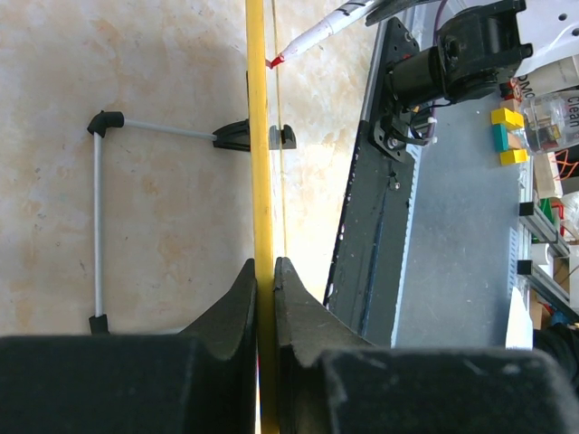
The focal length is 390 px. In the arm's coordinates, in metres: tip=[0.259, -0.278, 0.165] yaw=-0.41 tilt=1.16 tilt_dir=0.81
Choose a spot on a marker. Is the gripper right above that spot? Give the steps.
Marker: at (322, 27)
Spot straight below the gripper: (129, 274)
Error right in the image ≈ 0.038 m
Error up in the image ≈ 0.121 m
Image right, in the arm's axes = (cos(yaw), sin(yaw)) = (cos(-0.41), sin(-0.41)) = (0.917, -0.399)
Image up, in the arm's axes = (-sin(yaw), cos(yaw)) = (0.399, 0.917)
Move = error right × image right + error up × image up = 0.038 × (0.917, -0.399) + 0.121 × (0.399, 0.917) = (0.083, 0.096) m
Goal = tip + move = (0.259, -0.278) + (0.083, 0.096) = (0.342, -0.182) m
Distance to move = √(0.083² + 0.096²) = 0.127 m
Lined up (within 0.02 m)? 0.127 ≥ 0.02, so no
